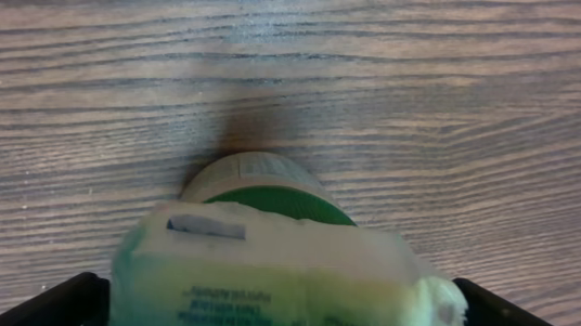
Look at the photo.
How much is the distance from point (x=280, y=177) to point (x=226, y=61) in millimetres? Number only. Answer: 59
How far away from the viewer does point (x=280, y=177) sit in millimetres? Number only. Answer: 113
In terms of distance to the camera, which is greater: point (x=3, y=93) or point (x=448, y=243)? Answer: point (x=448, y=243)
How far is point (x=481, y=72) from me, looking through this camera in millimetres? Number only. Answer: 159
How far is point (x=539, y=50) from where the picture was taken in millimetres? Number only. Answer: 161
